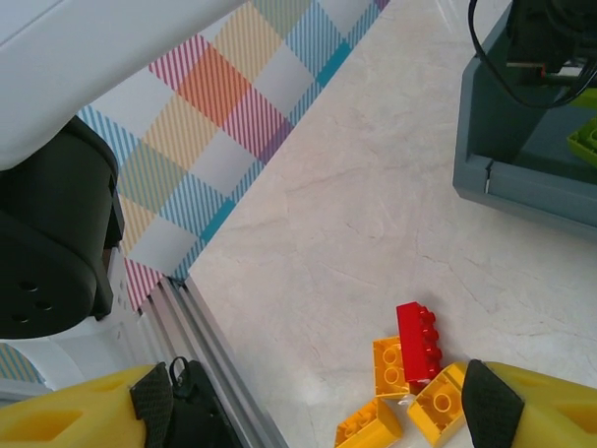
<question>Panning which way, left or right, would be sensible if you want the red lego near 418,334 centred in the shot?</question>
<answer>Right</answer>
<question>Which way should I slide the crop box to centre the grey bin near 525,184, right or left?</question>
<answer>Right</answer>
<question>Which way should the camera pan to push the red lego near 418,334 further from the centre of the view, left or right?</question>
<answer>Left</answer>
